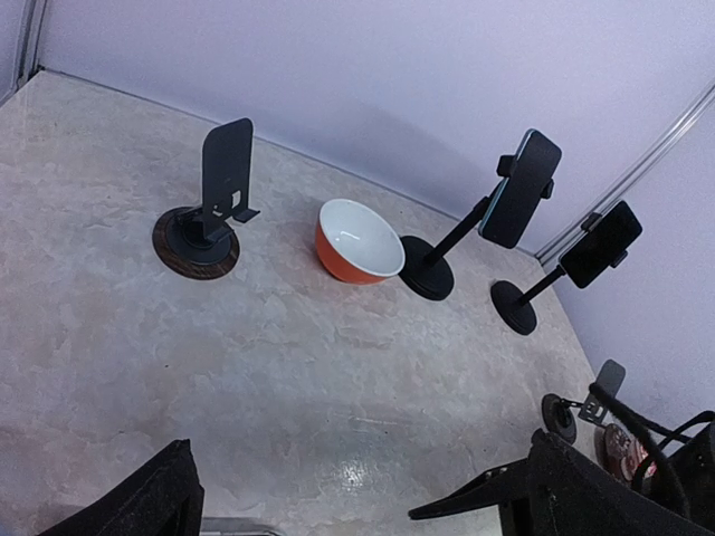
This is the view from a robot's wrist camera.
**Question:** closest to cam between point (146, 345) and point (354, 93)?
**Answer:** point (146, 345)

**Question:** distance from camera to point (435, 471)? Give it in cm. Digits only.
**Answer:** 36.6

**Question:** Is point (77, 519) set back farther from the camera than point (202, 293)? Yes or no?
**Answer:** no

